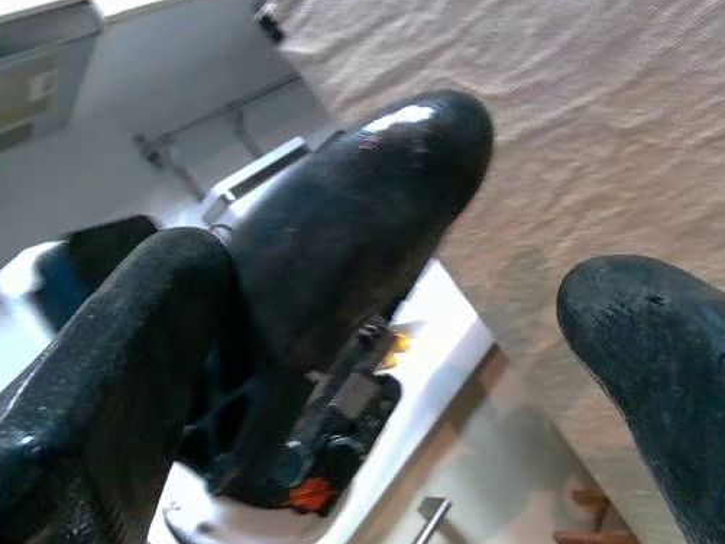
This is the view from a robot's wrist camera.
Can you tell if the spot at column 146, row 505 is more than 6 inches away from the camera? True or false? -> false
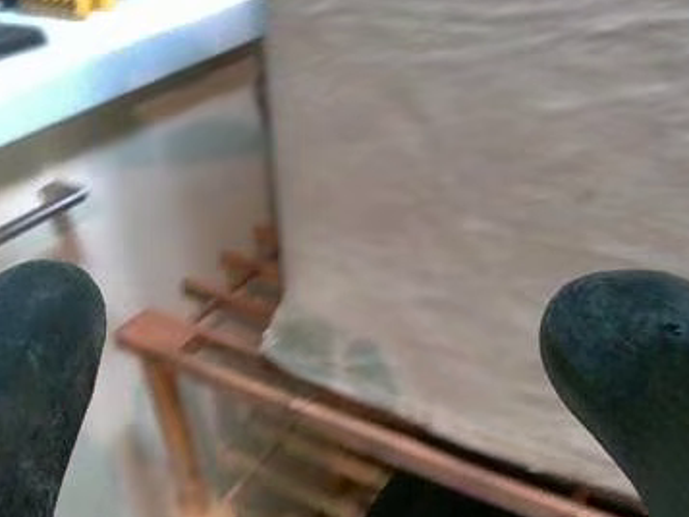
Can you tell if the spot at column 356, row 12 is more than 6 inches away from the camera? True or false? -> true
